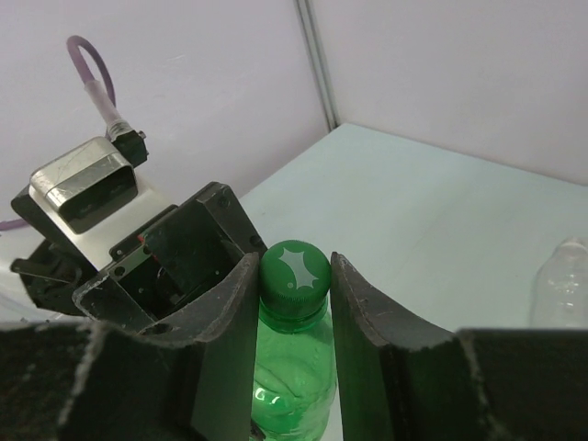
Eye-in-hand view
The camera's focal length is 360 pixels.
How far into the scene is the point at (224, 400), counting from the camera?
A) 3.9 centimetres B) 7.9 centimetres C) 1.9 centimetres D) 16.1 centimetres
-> B
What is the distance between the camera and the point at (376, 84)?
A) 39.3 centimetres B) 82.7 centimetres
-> B
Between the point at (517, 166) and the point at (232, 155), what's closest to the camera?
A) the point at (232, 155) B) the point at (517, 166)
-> B
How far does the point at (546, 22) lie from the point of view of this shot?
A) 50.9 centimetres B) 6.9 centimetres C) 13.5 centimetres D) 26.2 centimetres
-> A
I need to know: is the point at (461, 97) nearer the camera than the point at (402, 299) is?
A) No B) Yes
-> A
